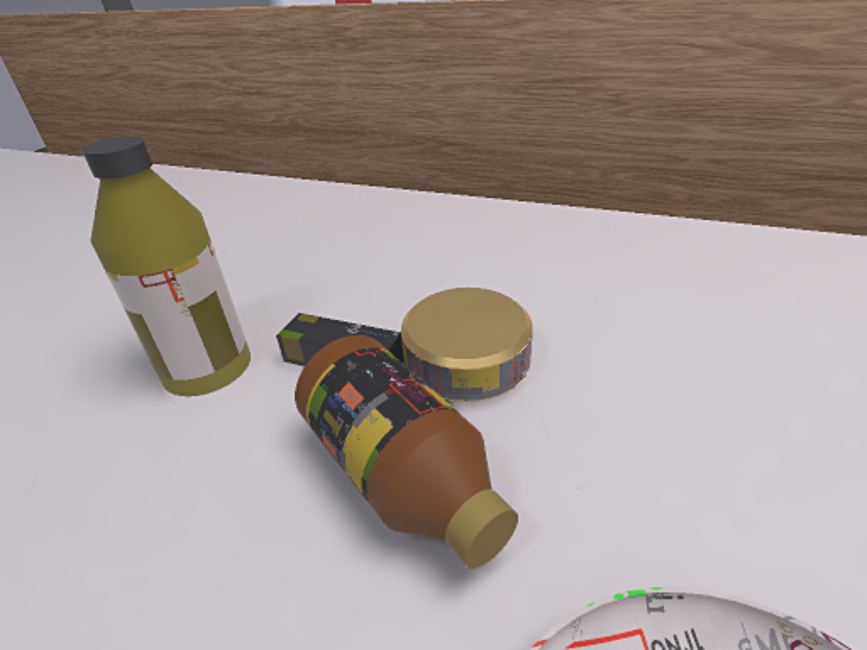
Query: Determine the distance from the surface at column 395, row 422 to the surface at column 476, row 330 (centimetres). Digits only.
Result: 11
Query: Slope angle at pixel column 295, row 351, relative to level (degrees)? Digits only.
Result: 90
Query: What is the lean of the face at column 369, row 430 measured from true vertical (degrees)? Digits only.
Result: 55
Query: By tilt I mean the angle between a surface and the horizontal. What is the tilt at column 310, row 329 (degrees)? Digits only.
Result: 0
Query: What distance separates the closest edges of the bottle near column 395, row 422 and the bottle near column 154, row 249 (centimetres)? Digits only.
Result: 8
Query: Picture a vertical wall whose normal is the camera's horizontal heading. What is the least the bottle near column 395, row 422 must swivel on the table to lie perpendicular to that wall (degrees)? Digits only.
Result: 35
